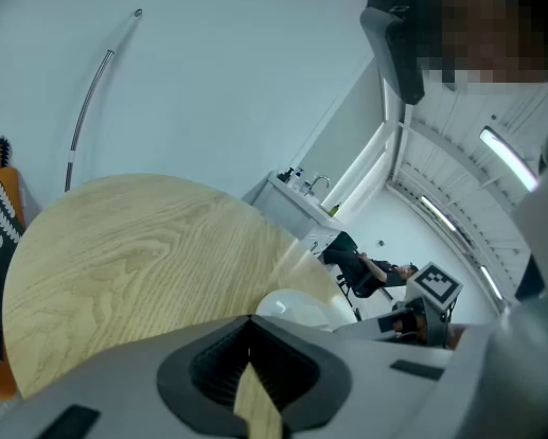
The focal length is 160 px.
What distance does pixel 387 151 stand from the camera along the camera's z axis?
243.1 cm

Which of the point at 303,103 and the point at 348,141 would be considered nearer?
the point at 303,103

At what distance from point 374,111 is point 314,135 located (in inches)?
42.26

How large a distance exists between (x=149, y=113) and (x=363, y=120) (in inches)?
68.68

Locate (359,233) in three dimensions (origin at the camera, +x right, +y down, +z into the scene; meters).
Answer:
(2.405, 0.354, 4.308)

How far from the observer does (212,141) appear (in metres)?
0.62

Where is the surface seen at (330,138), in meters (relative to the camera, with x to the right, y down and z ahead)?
(0.469, -0.667, 1.264)

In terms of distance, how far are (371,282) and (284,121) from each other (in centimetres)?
151.8

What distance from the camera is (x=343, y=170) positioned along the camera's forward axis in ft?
6.17

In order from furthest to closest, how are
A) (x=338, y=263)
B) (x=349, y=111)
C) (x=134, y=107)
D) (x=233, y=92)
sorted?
1. (x=338, y=263)
2. (x=349, y=111)
3. (x=233, y=92)
4. (x=134, y=107)

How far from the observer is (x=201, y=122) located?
53.8cm

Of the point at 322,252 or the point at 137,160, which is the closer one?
the point at 137,160

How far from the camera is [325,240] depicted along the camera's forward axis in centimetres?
120.6

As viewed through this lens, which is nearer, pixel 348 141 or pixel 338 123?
pixel 338 123

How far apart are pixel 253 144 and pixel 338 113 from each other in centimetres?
81.7

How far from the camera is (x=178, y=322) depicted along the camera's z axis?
4.69 inches

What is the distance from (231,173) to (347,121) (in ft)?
3.70

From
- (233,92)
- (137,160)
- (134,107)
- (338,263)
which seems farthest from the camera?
(338,263)

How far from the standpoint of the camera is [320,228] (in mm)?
903

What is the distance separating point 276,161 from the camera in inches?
37.79

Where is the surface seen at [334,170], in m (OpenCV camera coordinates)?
(0.653, -0.535, 1.705)

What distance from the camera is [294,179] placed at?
94.4 centimetres

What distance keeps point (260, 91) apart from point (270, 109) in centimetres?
10.6
